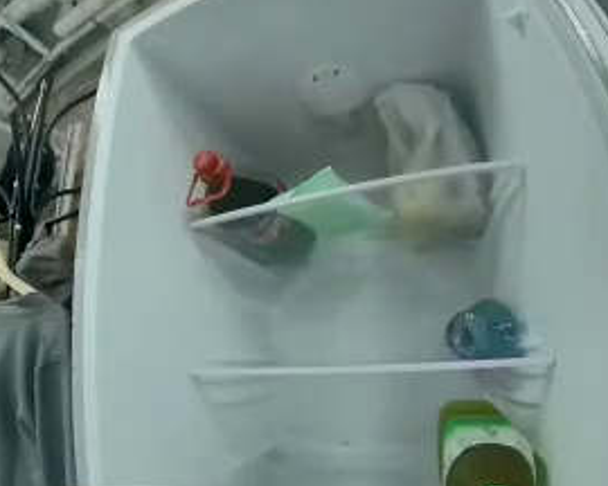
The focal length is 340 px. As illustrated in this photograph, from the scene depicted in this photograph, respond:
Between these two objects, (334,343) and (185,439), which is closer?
(185,439)

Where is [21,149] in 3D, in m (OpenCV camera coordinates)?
(-0.614, -0.249, 0.638)

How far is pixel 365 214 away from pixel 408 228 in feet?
0.329

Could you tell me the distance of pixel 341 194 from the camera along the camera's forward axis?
0.402m

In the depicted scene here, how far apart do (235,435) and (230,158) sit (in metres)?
0.458

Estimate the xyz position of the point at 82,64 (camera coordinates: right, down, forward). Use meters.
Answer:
(-1.105, -1.009, 1.577)

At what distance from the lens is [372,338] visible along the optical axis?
601mm

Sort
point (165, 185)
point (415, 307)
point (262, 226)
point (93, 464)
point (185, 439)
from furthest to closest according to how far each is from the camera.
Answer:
1. point (415, 307)
2. point (262, 226)
3. point (165, 185)
4. point (185, 439)
5. point (93, 464)

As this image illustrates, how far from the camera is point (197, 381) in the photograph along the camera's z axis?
15.72 inches

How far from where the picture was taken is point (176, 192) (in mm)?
438

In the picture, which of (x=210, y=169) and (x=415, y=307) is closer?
(x=210, y=169)

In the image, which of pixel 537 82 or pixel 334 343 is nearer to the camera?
pixel 537 82

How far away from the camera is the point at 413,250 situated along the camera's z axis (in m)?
0.629

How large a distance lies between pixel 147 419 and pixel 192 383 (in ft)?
0.300

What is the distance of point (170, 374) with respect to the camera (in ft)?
1.167

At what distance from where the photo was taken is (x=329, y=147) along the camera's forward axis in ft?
2.105

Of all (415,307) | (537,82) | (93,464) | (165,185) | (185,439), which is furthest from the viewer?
(415,307)

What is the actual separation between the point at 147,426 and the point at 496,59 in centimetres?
55.4

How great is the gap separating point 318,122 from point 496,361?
0.448 metres

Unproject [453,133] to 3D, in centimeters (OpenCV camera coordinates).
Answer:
(20.1, -15.3, 46.5)

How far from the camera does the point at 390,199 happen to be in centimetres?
49.3

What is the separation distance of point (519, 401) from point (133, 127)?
1.865ft

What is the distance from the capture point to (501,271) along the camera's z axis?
0.455 m
